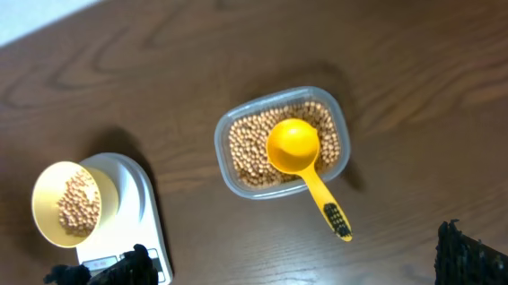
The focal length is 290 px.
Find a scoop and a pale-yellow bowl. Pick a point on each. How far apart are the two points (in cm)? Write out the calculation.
Scoop: pixel (292, 139), depth ~ 35.5 cm
Pale-yellow bowl: pixel (60, 171), depth ~ 41.7 cm
Difference across the image ~ 33.6 cm
Depth difference = 41.7 - 35.5 = 6.2 cm
Straight-line distance = sqrt(difference across the image**2 + depth difference**2) = sqrt(33.6**2 + 6.2**2) = 34.2 cm
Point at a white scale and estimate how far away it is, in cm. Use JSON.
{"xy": [135, 228], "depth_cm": 44.0}
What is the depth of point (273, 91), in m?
0.43
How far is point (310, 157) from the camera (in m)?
0.34
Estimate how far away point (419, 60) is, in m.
0.39
